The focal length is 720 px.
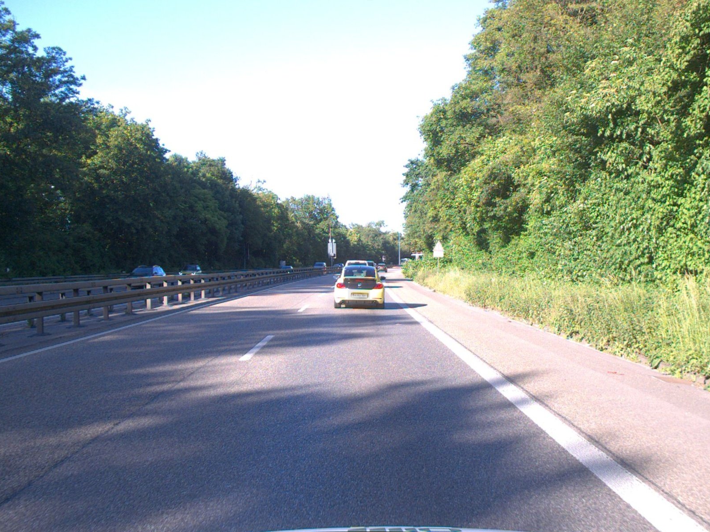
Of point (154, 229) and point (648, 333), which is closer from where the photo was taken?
point (648, 333)

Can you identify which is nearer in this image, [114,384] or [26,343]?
[114,384]

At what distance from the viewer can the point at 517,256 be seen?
36426 mm

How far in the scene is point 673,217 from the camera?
18177mm

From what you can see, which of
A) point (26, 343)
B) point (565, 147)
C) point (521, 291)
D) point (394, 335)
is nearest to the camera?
point (26, 343)

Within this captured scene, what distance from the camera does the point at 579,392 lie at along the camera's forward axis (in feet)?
28.4

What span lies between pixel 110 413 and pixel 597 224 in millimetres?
18220

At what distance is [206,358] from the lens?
37.7 ft

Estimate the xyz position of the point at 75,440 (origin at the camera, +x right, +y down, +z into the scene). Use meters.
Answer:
(-2.42, 1.44, 6.24)

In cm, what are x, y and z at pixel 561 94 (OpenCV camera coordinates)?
(640, -506, 2207)

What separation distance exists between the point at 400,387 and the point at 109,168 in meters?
58.8

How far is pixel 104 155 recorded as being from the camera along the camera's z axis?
207ft

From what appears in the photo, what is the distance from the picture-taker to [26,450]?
580cm

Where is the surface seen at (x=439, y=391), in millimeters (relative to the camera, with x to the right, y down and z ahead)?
(1027, 1455, 8712)

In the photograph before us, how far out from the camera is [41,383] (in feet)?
29.4

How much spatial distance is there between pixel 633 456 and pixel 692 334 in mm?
5874

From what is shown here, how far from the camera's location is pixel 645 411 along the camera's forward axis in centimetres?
767

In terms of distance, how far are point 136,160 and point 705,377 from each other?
61.0 m

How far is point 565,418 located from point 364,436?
2208 mm

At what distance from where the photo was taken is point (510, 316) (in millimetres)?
22480

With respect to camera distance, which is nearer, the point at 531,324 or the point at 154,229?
the point at 531,324

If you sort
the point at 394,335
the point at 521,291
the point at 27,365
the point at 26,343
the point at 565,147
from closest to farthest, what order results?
1. the point at 27,365
2. the point at 26,343
3. the point at 394,335
4. the point at 521,291
5. the point at 565,147

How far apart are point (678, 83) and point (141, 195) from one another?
182 feet
